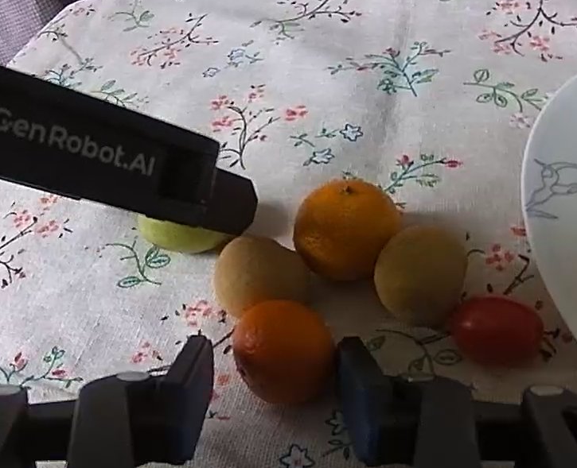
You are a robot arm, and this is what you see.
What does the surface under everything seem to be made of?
It seems to be covered with a printed fabric cloth.
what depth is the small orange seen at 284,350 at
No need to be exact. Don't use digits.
One hundred thirty-six millimetres
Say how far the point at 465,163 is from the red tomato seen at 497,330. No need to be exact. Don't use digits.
Eighty-seven millimetres
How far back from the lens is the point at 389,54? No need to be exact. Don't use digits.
Two hundred eighty-one millimetres
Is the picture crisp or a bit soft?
A bit soft and slightly blurry.
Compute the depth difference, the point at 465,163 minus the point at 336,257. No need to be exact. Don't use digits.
Forty millimetres
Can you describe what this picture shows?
A black gripper is reaching over a flowery cloth with several small round fruits or vegetables on it, beside the edge of a white dish.
